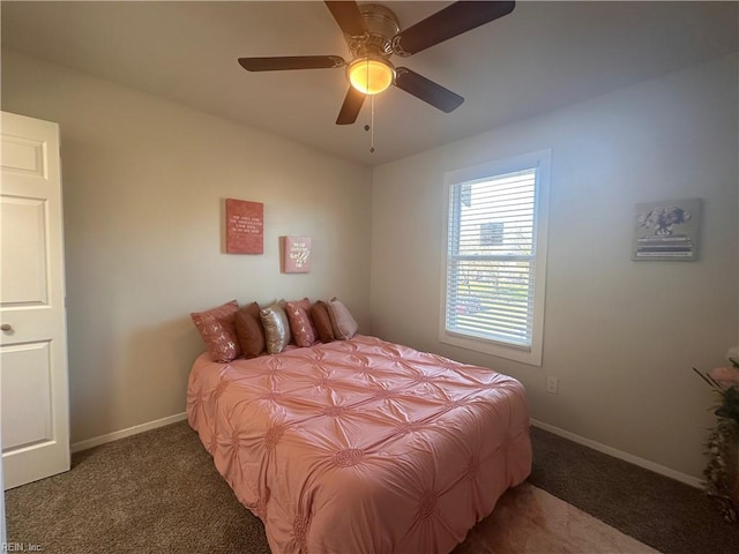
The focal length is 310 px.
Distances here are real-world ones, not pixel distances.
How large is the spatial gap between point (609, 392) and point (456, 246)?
1.65m

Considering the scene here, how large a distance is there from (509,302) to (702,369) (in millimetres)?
1198

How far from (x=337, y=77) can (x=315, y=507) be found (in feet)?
7.69

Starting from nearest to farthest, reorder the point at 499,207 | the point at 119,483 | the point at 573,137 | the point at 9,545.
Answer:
the point at 9,545 < the point at 119,483 < the point at 573,137 < the point at 499,207

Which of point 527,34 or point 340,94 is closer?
point 527,34

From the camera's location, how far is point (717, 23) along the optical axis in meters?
1.57

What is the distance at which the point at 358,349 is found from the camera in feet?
8.72

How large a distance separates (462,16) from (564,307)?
209 centimetres

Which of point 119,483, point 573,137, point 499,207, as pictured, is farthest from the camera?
point 499,207

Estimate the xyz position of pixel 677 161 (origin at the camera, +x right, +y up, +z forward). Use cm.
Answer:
(193, 73, 196)

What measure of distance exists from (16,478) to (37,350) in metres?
0.73

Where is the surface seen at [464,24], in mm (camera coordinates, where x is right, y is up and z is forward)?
(384, 1018, 1263)

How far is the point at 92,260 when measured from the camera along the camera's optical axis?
2168 mm

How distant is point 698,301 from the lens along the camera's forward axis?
1905mm

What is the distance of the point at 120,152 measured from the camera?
224 centimetres

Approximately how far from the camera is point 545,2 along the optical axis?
1471 millimetres

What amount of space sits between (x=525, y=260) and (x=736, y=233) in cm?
115

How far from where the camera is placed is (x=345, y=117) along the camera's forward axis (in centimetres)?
202

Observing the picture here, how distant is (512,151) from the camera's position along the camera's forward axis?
267cm

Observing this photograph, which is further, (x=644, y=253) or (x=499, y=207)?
(x=499, y=207)

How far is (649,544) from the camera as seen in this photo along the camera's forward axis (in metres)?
1.52

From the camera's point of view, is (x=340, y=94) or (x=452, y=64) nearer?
(x=452, y=64)

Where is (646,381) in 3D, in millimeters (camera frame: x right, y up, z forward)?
(1846, -697, 2088)
